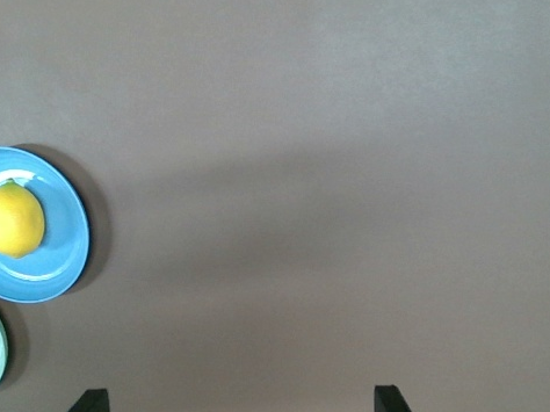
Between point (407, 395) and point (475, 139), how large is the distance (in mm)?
318

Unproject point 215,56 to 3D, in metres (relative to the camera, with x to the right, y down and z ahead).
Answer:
(-0.065, -0.161, 0.494)

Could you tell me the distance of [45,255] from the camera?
0.56 m

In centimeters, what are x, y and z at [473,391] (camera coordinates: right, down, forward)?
(24.4, 22.8, 53.6)

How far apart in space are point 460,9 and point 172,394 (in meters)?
0.57

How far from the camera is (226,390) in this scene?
23.00 inches

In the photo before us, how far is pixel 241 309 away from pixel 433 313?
0.23 meters

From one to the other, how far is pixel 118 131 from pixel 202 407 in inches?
14.84

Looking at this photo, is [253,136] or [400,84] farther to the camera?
[253,136]

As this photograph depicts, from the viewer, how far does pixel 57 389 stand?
62.3 cm

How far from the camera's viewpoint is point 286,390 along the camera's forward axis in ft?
1.88

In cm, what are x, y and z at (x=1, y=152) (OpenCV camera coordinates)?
(-32.6, -6.3, 53.5)

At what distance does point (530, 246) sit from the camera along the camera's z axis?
0.49 metres

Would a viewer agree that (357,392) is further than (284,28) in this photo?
Yes

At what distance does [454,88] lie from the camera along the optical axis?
46.7 cm

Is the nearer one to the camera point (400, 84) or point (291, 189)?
point (400, 84)

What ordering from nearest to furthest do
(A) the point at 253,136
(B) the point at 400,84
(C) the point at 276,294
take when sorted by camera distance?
(B) the point at 400,84
(A) the point at 253,136
(C) the point at 276,294

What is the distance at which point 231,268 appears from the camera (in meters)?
0.55

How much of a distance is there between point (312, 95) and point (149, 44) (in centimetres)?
18.9

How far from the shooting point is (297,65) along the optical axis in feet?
1.59

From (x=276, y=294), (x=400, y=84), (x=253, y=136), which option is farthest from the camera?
(x=276, y=294)

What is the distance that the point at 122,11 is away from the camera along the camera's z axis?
49.7 cm

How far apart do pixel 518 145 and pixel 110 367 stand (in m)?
0.57
